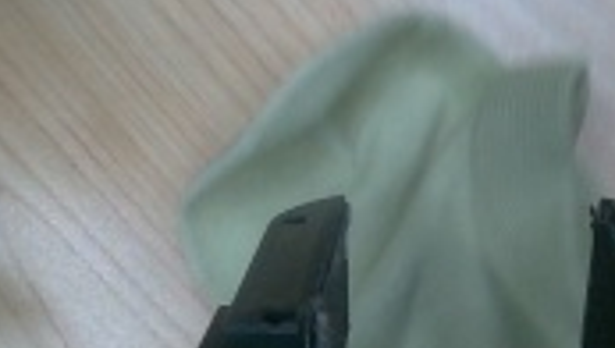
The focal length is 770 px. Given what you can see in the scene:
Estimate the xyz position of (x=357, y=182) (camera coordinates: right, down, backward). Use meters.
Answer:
(0.009, 0.002, -0.141)

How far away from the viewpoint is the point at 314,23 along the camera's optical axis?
16.3 cm

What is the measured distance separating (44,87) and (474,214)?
93 millimetres

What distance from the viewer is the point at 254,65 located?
0.163 metres

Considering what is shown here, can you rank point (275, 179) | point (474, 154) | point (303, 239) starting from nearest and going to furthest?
point (303, 239) → point (474, 154) → point (275, 179)

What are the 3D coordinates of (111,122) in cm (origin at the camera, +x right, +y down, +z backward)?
(-3.9, -1.0, -16.4)

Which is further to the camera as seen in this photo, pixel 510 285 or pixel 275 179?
pixel 275 179

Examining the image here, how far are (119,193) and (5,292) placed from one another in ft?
0.098

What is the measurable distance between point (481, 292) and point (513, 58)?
5.2cm

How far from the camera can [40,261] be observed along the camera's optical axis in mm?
160

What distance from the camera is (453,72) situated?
0.508 ft

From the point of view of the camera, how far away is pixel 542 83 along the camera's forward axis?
144 millimetres

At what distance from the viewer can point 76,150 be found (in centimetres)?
16.3

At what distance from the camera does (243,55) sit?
164 millimetres

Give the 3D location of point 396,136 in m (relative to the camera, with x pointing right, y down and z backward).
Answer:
(0.017, -0.007, -0.142)

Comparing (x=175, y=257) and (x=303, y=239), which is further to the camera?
(x=175, y=257)

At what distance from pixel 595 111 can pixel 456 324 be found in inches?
2.12

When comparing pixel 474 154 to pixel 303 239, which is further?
pixel 474 154

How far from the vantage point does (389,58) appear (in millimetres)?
158

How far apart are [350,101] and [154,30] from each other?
0.044 meters

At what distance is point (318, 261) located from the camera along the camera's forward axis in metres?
0.087

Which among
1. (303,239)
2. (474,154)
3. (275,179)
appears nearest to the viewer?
(303,239)

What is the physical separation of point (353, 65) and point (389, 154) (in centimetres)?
2.7
